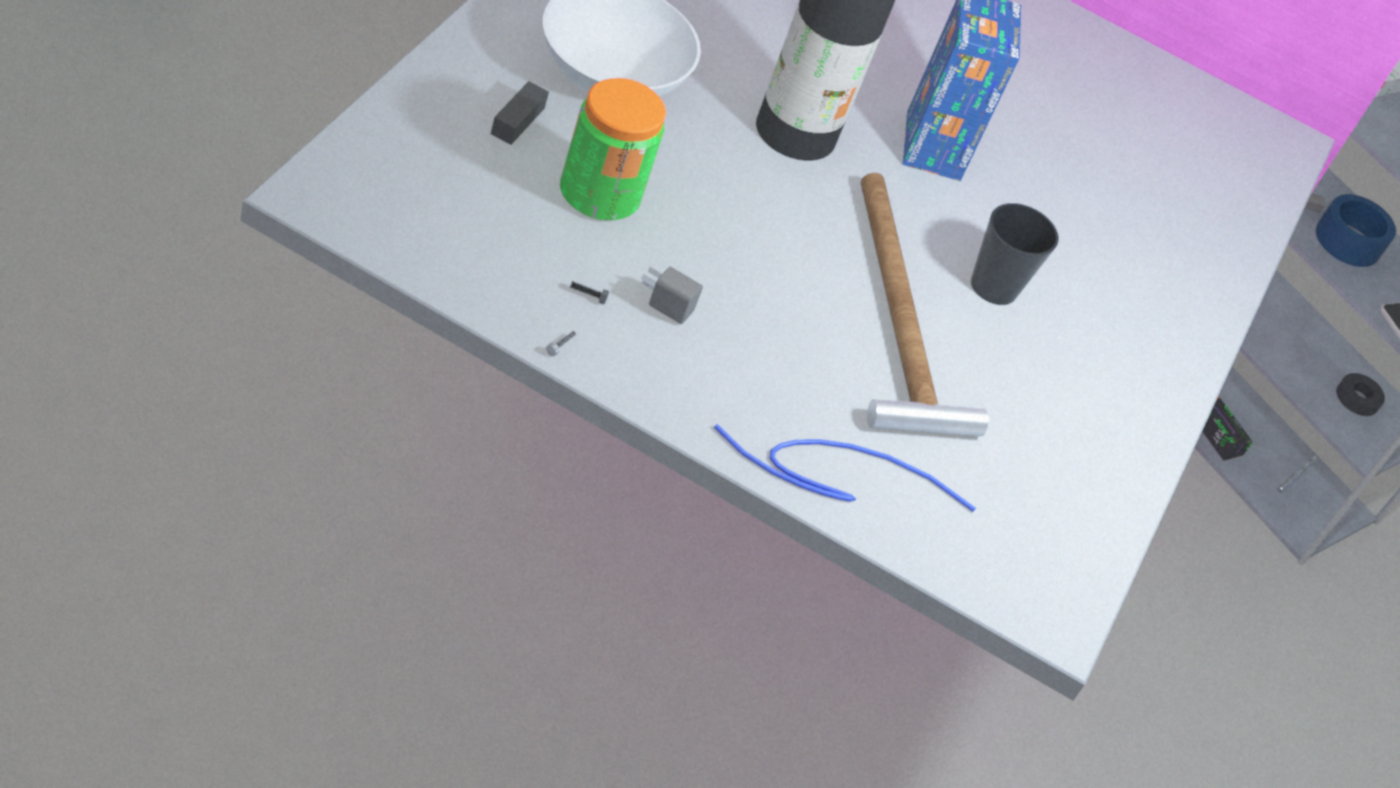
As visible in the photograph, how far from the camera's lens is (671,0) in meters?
2.239

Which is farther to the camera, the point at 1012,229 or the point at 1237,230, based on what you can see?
the point at 1237,230

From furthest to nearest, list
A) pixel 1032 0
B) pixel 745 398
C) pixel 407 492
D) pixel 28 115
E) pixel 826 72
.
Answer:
pixel 28 115
pixel 407 492
pixel 1032 0
pixel 826 72
pixel 745 398

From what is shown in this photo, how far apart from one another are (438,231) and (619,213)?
0.582ft

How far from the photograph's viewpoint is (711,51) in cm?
219.9

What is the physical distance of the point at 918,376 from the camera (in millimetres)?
1925

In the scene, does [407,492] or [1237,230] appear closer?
[1237,230]

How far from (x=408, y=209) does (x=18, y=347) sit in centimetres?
112.1

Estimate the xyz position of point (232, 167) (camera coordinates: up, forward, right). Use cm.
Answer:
(34.7, 315.3, -71.6)

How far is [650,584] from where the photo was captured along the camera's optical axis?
284.0cm

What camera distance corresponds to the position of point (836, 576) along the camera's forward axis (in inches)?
115.49

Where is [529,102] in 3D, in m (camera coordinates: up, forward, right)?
(0.288, 2.037, -0.169)

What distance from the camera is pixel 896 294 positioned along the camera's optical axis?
1992 mm

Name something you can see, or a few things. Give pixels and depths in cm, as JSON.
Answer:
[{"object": "cup", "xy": [1012, 252], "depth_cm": 198.8}]

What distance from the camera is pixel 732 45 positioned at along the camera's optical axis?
221.5cm

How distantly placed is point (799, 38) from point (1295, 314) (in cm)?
148.4

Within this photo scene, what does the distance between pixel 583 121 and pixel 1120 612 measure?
144.3 cm

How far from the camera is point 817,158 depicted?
6.973 feet
